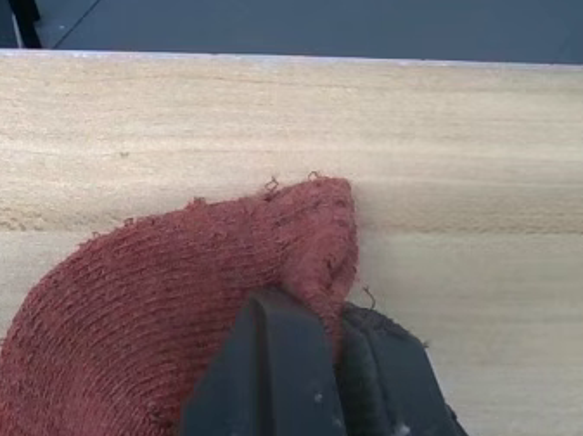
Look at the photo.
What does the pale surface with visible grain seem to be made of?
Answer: The pale surface seems to be made of wood.
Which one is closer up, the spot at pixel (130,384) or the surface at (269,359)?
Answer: the surface at (269,359)
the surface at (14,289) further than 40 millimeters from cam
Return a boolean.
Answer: true
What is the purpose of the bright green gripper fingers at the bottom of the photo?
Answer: The gripper fingers are dark grey or black rather than bright green, and they appear to be holding a piece of fabric.
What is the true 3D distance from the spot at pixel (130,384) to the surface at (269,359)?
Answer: approx. 35 millimeters
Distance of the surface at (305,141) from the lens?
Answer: approx. 124 millimeters
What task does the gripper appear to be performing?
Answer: The gripper appears to be grasping or picking up a piece of cloth from the surface.
